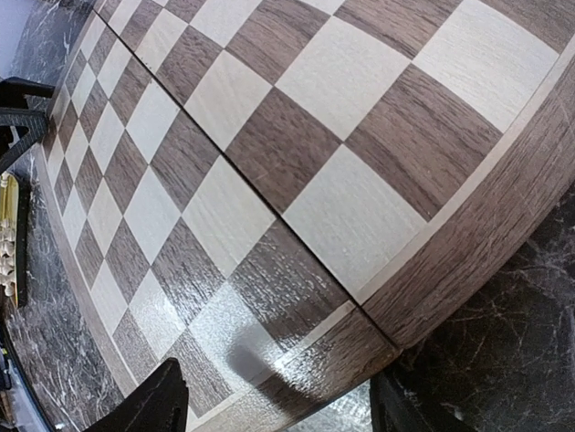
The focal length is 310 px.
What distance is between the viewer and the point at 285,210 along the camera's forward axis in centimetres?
9.5

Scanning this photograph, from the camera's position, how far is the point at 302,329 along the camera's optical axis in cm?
9.2

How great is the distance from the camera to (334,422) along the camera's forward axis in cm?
10.8

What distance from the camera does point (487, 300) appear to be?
85 millimetres

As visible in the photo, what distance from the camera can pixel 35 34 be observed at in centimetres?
37.2

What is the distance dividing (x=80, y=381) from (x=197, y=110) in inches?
10.88

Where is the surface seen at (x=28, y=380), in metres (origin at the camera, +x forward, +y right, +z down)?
(0.350, -0.435, 0.279)

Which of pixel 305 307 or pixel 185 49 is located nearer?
pixel 305 307

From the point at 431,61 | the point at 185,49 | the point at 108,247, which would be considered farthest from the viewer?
the point at 108,247

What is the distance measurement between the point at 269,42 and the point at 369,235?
72mm

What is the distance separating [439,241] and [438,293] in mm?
14

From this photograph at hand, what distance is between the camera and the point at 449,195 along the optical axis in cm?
7.2

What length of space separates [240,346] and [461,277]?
0.247ft

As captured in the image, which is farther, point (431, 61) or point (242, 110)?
point (242, 110)

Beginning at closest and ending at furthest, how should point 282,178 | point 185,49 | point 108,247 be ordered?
point 282,178
point 185,49
point 108,247

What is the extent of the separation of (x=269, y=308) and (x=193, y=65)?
98 millimetres

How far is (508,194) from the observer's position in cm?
6.5

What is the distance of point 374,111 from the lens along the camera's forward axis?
0.266 ft

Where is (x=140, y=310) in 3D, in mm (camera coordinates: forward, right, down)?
(130, -68, 44)

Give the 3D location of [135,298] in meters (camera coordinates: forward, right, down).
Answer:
(0.132, -0.071, 0.039)

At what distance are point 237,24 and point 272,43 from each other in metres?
0.021

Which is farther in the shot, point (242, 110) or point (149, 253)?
point (149, 253)

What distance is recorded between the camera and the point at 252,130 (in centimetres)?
10.0
